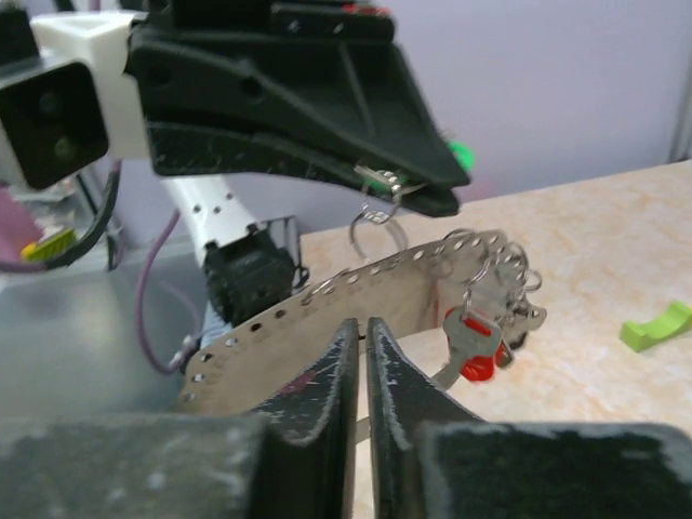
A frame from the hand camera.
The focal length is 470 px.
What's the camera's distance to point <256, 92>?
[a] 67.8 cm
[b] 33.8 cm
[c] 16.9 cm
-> c
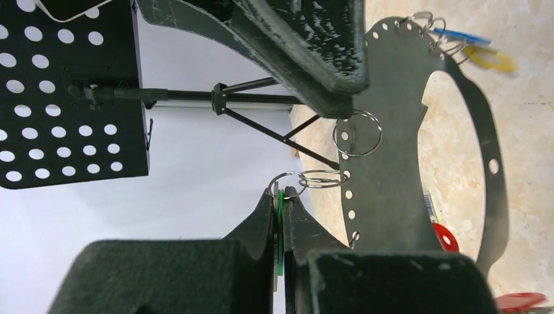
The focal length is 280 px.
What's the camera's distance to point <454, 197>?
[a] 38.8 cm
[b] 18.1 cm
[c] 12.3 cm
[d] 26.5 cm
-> a
